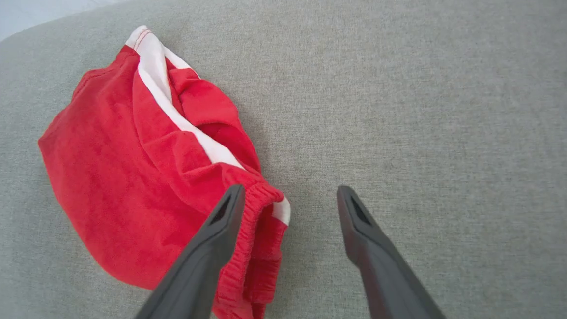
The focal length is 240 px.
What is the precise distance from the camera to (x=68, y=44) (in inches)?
14.23

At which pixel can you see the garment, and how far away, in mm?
[139, 181], 207 mm

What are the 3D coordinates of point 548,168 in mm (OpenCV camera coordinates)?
(192, 6, 163)

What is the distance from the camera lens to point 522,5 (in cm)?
22.7

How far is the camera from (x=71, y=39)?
370 millimetres

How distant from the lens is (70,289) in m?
0.22

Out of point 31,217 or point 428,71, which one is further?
point 31,217

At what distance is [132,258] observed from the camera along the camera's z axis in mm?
188

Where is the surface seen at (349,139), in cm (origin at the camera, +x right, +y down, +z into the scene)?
(5.4, -1.7, 19.8)

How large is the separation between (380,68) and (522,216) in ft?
0.52

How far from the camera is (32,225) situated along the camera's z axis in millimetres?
244

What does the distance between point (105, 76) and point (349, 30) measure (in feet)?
0.86

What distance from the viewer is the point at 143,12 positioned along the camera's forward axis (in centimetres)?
35.6

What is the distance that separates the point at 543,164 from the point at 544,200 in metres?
0.03

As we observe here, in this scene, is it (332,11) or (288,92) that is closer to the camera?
(288,92)

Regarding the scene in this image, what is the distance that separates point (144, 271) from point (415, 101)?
253 mm

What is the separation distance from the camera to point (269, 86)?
0.23 metres
